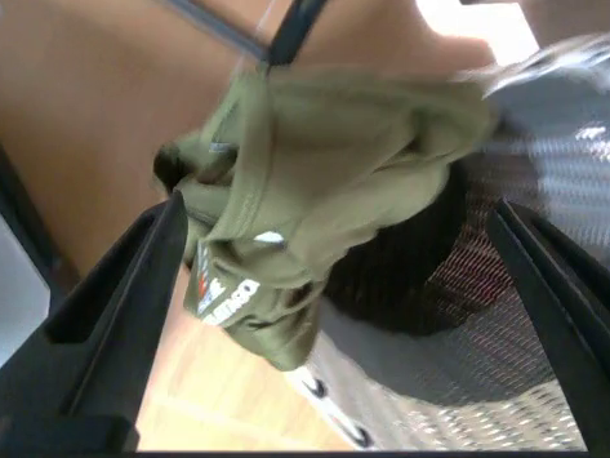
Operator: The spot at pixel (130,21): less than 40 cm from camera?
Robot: no
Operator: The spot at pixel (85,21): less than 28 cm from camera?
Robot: no
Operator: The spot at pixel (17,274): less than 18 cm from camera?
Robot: no
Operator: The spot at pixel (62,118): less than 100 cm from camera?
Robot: yes
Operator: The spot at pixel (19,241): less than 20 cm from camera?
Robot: no
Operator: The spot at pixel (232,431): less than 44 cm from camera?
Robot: no
